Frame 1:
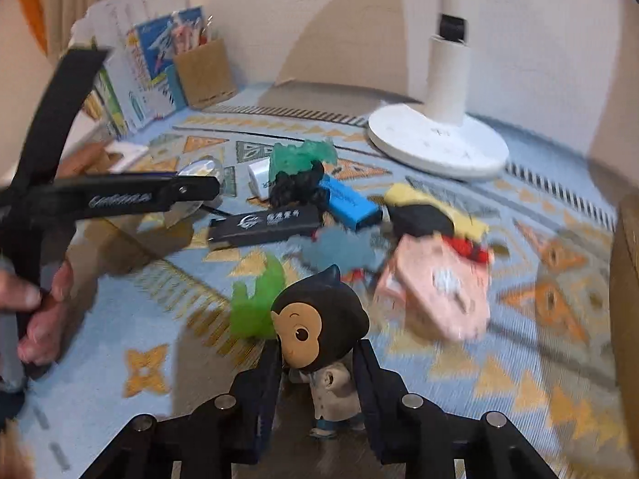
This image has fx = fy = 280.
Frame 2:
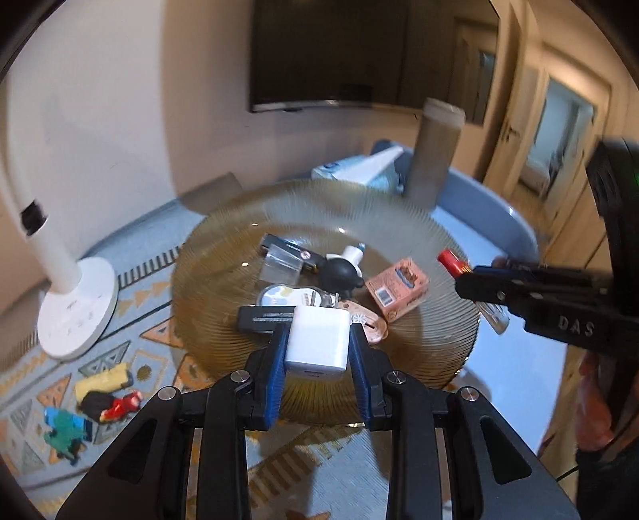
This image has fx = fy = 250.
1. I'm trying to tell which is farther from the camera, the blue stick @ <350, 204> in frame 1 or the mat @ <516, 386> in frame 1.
The blue stick
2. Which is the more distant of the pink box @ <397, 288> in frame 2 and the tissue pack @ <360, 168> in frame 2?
The tissue pack
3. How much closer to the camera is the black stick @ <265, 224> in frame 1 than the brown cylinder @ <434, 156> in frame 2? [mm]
154 mm
